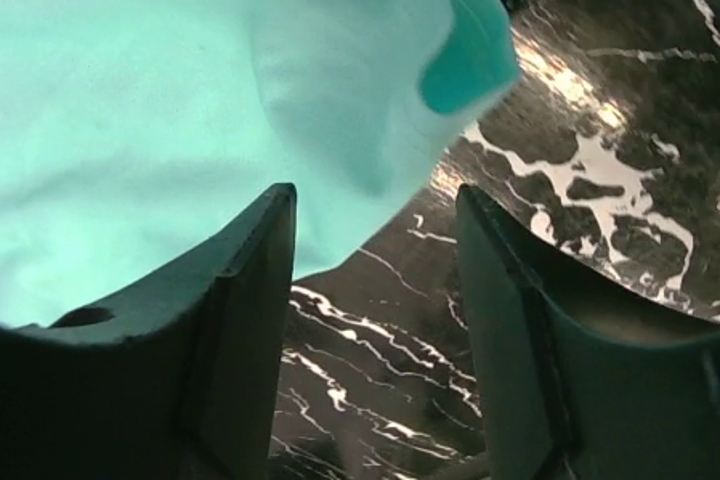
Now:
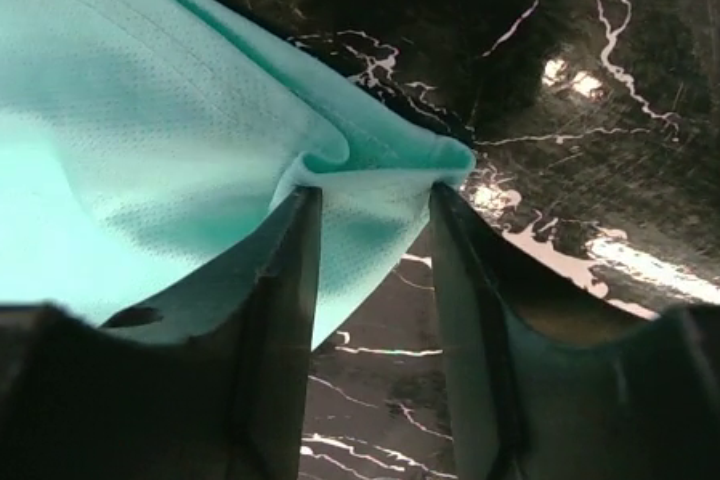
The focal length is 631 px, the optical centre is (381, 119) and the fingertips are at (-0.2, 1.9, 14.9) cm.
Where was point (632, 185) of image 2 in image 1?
[691, 105]
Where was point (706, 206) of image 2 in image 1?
out of view
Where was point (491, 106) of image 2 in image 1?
[592, 19]
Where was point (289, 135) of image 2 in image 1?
[429, 19]
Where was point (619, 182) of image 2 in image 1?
[681, 101]
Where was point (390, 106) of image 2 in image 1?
[513, 8]
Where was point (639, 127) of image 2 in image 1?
[706, 53]
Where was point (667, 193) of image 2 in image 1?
[718, 116]
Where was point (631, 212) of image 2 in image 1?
[685, 130]
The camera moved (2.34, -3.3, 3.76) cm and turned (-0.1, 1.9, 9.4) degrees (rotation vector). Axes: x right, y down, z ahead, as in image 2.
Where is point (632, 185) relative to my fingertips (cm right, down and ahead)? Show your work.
Same point in image 1: (691, 105)
Lens distortion: small
With the camera's turn undone = (691, 105) rotated by (0.1, -1.9, -9.4) degrees = (659, 56)
Disparity in y = 56 − 185 = -129 px
Pixels from centre = 56 − 119 = -63 px
Depth = (focal length × move down − pixels from centre × move ahead) ÷ disparity = (631 × (-3.3) − (-63) × 3.76) ÷ (-129) = (-2082.3 − (-236.88)) ÷ (-129) = -1845.42 ÷ (-129) = 14.3 cm
Right of the camera = (x − centre x) × depth ÷ focal length = (632 − 381) × 14.3 ÷ 631 = 5.7 cm
Down from the camera = (y − centre y) × depth ÷ focal length = (185 − 119) × 14.3 ÷ 631 = 1.5 cm
From the fingertips = (right, down, depth) − fingertips = (5.7, 1.5, 14.3) − (-0.2, 1.9, 14.9) = (5.9, -0.4, -0.6) cm
Is that point where the fingertips would close? no
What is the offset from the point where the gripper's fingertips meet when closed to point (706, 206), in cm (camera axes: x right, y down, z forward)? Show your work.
Same point in image 1: out of view, so can't triangulate
Estimated depth ≈ 14.4 cm
Right of the camera = (x − centre x) × depth ÷ focal length = (706 − 381) × 14.4 ÷ 631 = 7.4 cm
Down from the camera = (y − centre y) × depth ÷ focal length = (206 − 119) × 14.4 ÷ 631 = 2.0 cm
From the fingertips = (right, down, depth) − fingertips = (7.4, 2.0, 14.4) − (-0.2, 1.9, 14.9) = (7.6, 0.1, -0.5) cm
Is that point where the fingertips would close? no
